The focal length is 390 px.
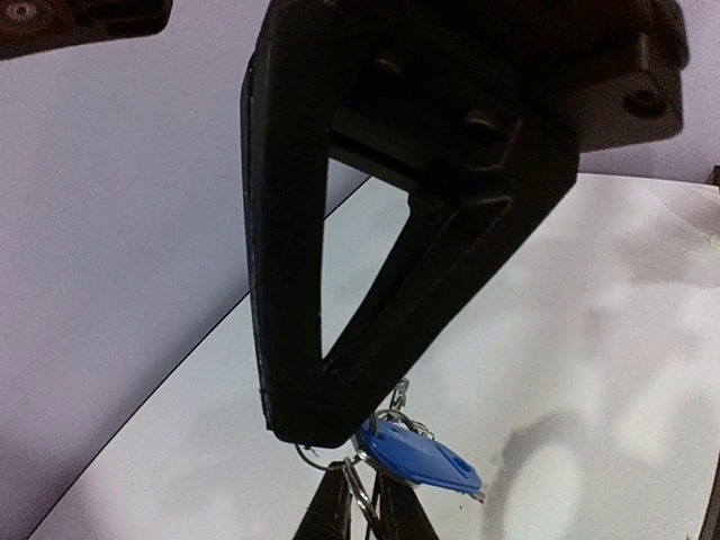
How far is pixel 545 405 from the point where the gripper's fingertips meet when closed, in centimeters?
29.1

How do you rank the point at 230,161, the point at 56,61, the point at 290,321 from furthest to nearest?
1. the point at 230,161
2. the point at 56,61
3. the point at 290,321

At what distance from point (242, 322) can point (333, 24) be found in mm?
611

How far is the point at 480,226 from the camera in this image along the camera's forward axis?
74mm

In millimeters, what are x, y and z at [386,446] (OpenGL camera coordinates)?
(9, -44, -91)

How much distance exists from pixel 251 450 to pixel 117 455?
10.74 inches

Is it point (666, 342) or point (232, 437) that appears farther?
point (232, 437)

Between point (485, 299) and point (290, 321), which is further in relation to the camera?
point (485, 299)

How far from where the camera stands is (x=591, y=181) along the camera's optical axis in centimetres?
52.4

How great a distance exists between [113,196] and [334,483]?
1.930 ft

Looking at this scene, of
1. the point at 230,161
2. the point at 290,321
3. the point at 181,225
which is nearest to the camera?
the point at 290,321

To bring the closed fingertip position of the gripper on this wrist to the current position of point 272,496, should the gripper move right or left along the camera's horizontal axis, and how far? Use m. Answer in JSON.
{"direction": "left", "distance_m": 0.084}

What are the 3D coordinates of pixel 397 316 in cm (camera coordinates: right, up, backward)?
(0.9, -0.9, -7.6)

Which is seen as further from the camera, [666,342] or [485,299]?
[485,299]

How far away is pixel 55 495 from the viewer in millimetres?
464

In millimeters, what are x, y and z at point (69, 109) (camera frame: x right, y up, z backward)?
(-420, 241, -434)

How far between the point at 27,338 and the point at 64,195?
0.224 m

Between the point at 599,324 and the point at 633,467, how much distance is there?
0.160 metres

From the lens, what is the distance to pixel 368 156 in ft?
0.249

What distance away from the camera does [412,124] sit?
0.206 feet

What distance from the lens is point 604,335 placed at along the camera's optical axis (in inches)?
13.09

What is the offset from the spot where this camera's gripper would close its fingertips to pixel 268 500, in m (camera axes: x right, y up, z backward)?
(-0.089, -0.185, -0.258)

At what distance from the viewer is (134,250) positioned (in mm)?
552

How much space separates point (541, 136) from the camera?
0.065 m

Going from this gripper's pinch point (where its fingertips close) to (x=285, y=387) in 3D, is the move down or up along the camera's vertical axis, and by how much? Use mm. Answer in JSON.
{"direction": "up", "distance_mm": 32}

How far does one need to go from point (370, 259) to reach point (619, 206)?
391mm

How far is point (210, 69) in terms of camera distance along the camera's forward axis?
23.12 inches
